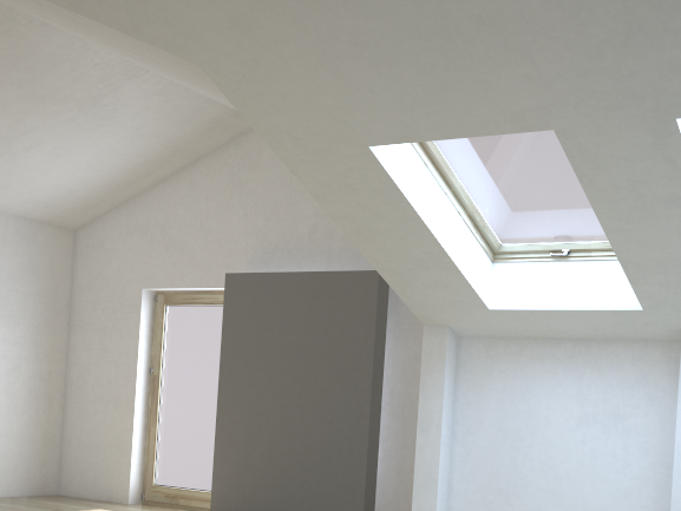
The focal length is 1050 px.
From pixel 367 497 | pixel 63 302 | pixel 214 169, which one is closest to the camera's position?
pixel 367 497

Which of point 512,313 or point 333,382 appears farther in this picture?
point 333,382

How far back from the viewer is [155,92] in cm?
907

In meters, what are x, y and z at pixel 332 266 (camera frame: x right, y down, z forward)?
(-0.07, 0.10, 9.37)

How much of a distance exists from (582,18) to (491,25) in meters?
0.40

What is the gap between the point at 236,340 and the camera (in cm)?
940

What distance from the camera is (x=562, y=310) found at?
271 inches

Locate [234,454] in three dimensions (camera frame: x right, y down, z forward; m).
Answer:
(-0.95, 1.77, 9.22)

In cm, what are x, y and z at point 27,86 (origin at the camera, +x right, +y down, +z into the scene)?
(-245, -130, 851)

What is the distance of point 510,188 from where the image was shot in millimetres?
6519

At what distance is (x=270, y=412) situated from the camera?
9081 mm

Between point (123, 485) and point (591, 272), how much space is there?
5574 mm

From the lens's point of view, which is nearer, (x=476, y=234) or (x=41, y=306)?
(x=476, y=234)

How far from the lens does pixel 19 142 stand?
9226 mm

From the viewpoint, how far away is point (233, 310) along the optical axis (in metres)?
9.48

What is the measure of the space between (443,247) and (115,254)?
5135 mm

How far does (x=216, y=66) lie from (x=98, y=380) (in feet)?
19.2

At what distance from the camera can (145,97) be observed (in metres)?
9.10

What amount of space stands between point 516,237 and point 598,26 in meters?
2.57

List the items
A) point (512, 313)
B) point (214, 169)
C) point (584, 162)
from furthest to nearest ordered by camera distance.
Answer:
point (214, 169), point (512, 313), point (584, 162)

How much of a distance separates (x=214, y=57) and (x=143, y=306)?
5420mm

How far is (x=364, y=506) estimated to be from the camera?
27.7 ft

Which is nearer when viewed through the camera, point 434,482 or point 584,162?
point 584,162
